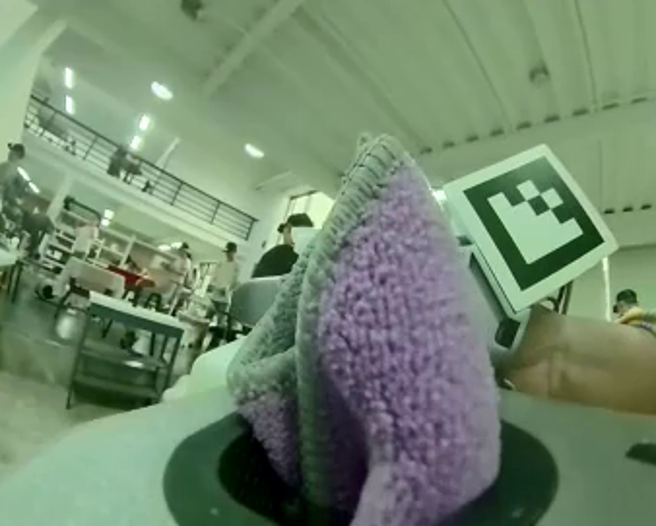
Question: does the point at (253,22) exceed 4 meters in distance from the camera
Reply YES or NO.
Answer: NO

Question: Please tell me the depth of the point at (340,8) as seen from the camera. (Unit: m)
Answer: About 1.54 meters

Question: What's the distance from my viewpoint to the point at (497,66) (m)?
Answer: About 1.63 meters

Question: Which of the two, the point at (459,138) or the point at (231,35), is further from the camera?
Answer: The point at (459,138)

